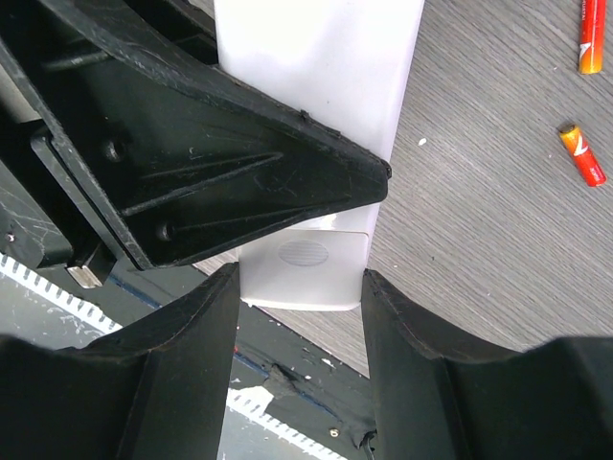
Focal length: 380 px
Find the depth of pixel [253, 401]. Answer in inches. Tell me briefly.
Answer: Looking through the camera, pixel [253, 401] is about 14.9 in away.
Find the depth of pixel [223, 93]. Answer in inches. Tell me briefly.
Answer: Looking through the camera, pixel [223, 93] is about 3.7 in away.
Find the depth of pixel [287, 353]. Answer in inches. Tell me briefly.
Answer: Looking through the camera, pixel [287, 353] is about 13.6 in away.
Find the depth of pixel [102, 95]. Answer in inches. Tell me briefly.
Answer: Looking through the camera, pixel [102, 95] is about 3.6 in away.
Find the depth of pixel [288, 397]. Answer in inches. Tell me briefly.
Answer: Looking through the camera, pixel [288, 397] is about 14.5 in away.
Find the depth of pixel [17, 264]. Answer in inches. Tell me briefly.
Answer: Looking through the camera, pixel [17, 264] is about 13.3 in away.
